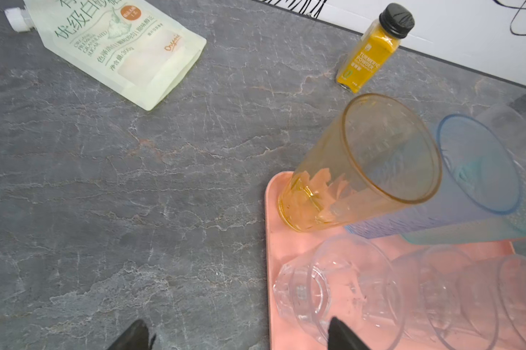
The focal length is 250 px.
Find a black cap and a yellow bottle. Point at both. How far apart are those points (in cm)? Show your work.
Black cap: pixel (396, 18), depth ≈ 30.6 cm
Yellow bottle: pixel (379, 42), depth ≈ 32.6 cm
Offset across the image ≈ 2.0 cm
Depth offset = 32.6 − 30.6 = 2.0 cm
Total distance = √(offset across the image² + depth offset²) = √(2.0² + 2.0²) = 2.8 cm
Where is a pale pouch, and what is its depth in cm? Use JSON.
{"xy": [96, 24], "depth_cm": 29.9}
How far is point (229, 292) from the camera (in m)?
0.25
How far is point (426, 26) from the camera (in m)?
0.49
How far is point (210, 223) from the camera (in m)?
0.27
